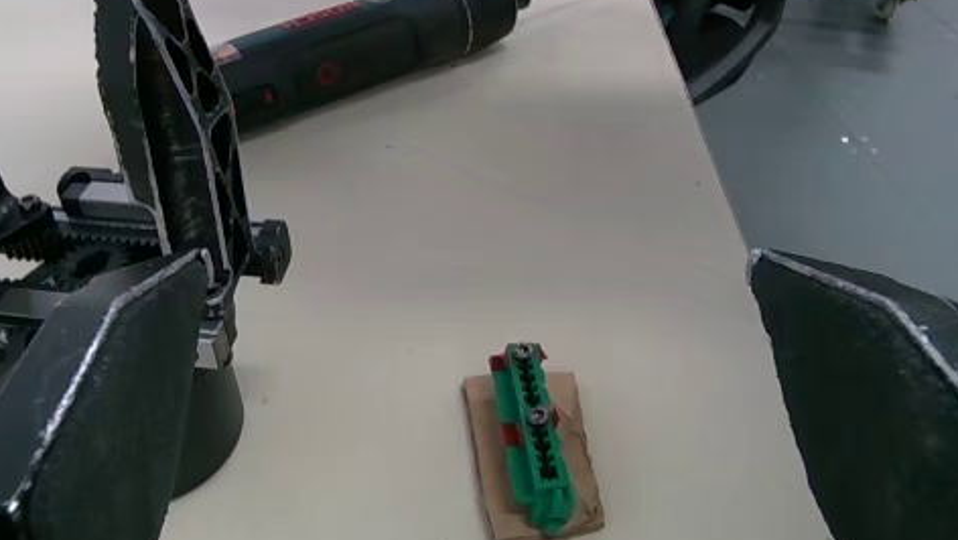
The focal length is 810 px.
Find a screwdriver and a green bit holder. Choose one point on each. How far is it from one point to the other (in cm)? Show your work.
Screwdriver: at (299, 65), depth ~ 31.7 cm
Green bit holder: at (532, 443), depth ~ 18.8 cm
Offset across the image ~ 13.5 cm
Depth offset = 31.7 - 18.8 = 12.9 cm
Straight-line distance = sqrt(offset across the image**2 + depth offset**2) = sqrt(13.5**2 + 12.9**2) = 18.7 cm
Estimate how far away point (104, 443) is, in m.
0.069
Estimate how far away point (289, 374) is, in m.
0.229
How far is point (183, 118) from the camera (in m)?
0.144
